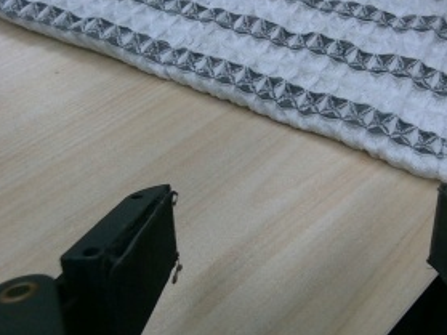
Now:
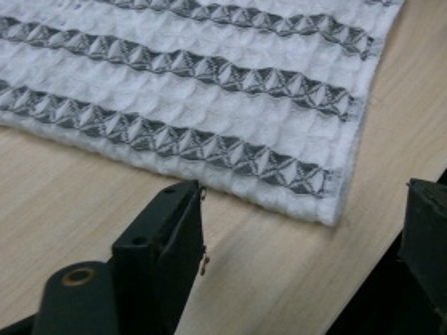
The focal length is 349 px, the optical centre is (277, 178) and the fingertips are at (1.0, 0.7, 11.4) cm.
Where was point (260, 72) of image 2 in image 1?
[381, 57]
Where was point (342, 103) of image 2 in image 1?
out of view
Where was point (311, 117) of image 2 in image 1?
[428, 97]
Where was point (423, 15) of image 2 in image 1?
out of view
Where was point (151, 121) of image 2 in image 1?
[293, 85]
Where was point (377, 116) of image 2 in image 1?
out of view
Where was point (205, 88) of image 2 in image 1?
[335, 65]
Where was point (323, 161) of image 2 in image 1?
[439, 131]
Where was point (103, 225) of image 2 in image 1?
[251, 163]
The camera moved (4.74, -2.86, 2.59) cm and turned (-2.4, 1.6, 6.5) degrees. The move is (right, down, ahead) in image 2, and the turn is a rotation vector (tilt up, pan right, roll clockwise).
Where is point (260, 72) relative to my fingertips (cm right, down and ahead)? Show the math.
Match in image 1: (381, 57)
Lens distortion: small
Without the rotation = (381, 57) rotated by (2.4, -1.6, -6.5) degrees = (357, 31)
Shift in x = 357 - 260 = 97 px
Pixels from centre = 357 - 277 = 80 px
Depth = (focal length * move right - pixels from centre * move ahead) / shift = (349 * 4.74 - 80 * 2.59) / 97 = (1654.26 - 207.2) / 97 = 1447.06 / 97 = 14.9 cm
Right of the camera = (x - centre x) * depth / focal length = (260 - 277) * 14.9 / 349 = -0.7 cm
Down from the camera = (y - centre y) * depth / focal length = (72 - 178) * 14.9 / 349 = -4.5 cm
Offset = (right, down, depth) - fingertips = (-0.7, -4.5, 14.9) - (1.0, 0.7, 11.4) = (-1.7, -5.2, 3.5) cm
If I closed now, would that point be between the fingertips? no
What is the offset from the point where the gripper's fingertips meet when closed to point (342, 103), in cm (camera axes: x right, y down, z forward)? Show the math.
Match in image 1: out of view, so can't triangulate
Estimated depth: about 14.1 cm
Right of the camera = (x - centre x) * depth / focal length = (342 - 277) * 14.1 / 349 = 2.6 cm
Down from the camera = (y - centre y) * depth / focal length = (103 - 178) * 14.1 / 349 = -3.0 cm
Offset = (right, down, depth) - fingertips = (2.6, -3.0, 14.1) - (1.0, 0.7, 11.4) = (1.6, -3.7, 2.7) cm
If I closed now, would that point be between the fingertips? no
